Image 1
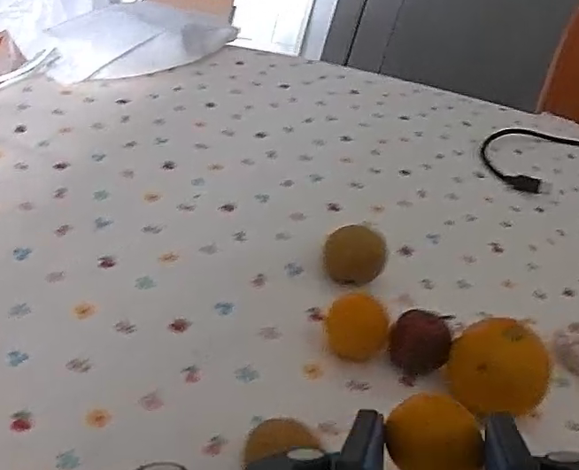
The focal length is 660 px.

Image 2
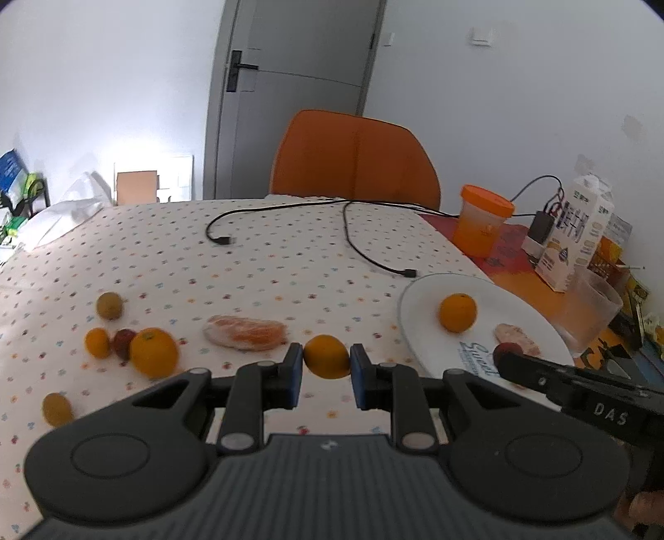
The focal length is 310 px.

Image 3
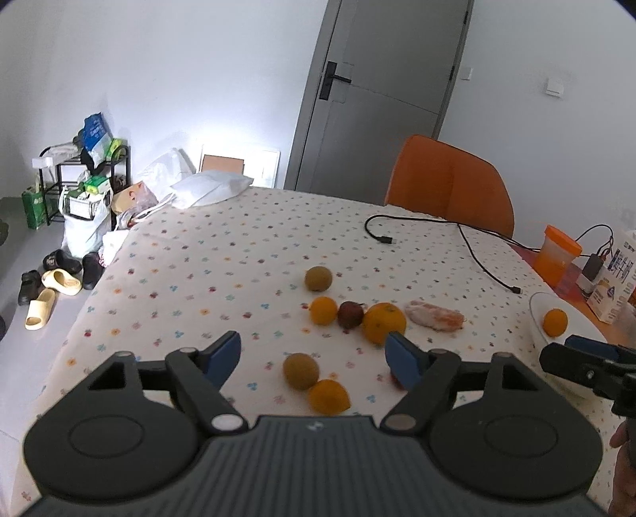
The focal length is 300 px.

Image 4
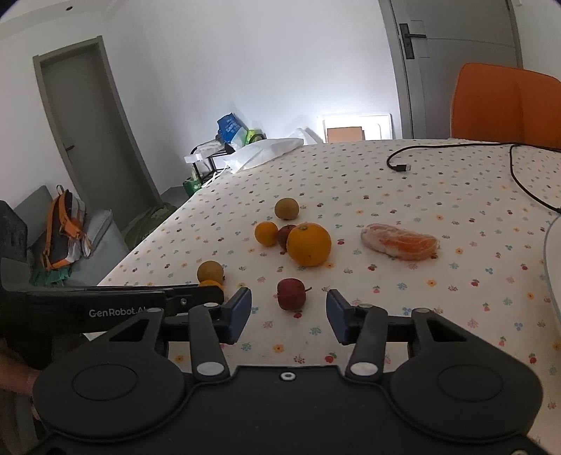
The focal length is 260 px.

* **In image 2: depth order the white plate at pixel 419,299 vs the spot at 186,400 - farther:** the white plate at pixel 419,299
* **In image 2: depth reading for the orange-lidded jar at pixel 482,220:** 47.7 centimetres
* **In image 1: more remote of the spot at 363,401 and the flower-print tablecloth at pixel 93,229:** the flower-print tablecloth at pixel 93,229
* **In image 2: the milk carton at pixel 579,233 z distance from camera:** 40.7 centimetres
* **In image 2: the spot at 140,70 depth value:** 108.7 centimetres
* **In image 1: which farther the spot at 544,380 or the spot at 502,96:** the spot at 502,96
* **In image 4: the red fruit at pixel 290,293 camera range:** 19.0 centimetres
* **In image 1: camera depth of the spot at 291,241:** 31.3 centimetres
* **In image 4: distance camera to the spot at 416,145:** 42.1 centimetres
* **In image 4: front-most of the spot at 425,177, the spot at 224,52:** the spot at 425,177
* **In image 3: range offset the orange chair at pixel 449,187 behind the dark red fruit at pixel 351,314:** 56.0 centimetres
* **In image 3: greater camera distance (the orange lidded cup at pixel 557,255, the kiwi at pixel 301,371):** the orange lidded cup
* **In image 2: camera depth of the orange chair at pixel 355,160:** 79.6 centimetres
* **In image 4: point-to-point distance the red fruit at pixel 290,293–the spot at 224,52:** 202.0 centimetres
